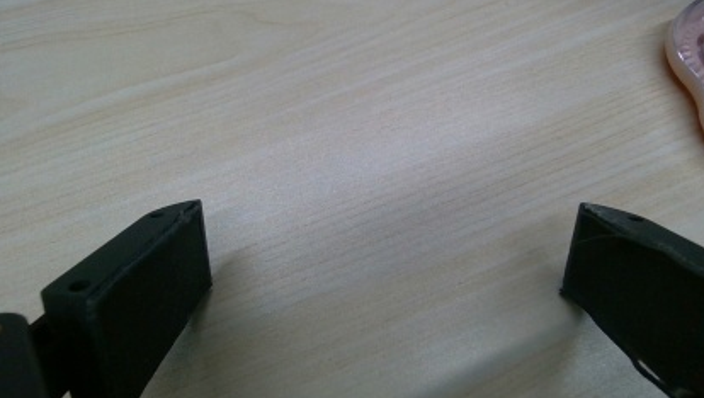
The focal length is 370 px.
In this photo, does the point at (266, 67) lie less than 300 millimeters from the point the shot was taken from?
Yes
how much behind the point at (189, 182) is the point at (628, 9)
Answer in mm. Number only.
31
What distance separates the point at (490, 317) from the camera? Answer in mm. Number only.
92
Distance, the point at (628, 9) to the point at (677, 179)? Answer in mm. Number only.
76
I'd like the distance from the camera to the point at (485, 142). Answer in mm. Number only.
115
